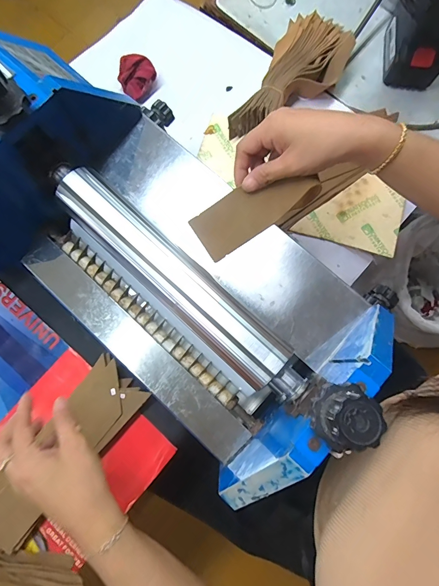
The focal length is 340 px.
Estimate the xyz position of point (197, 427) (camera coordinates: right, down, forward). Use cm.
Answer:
(-2.3, 14.2, 36.4)

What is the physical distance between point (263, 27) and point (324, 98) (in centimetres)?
16.7

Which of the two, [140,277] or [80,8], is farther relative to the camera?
[80,8]

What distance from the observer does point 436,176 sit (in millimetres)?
316

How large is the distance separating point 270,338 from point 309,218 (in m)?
0.267

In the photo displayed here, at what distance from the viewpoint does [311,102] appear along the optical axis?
0.546 meters

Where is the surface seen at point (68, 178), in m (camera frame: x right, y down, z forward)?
(-0.145, -0.109, 0.329)

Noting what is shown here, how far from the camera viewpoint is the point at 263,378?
0.294 metres

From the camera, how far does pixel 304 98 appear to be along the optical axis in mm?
546

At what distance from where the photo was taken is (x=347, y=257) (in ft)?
1.662

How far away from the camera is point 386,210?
1.658ft

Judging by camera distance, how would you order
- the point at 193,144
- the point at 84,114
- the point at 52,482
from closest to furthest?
the point at 52,482 < the point at 84,114 < the point at 193,144

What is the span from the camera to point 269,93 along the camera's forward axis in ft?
1.630

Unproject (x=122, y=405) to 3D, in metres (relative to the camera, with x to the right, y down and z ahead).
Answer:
(-0.123, 0.143, 0.437)

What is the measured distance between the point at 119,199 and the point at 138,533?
307mm

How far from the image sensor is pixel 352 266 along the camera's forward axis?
1.665ft

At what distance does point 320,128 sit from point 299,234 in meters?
0.208

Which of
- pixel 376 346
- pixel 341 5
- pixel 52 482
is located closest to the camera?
pixel 376 346

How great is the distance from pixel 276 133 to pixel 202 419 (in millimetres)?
293

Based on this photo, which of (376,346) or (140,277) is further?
(140,277)

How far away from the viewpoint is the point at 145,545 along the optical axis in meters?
0.297

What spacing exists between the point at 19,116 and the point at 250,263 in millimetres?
234
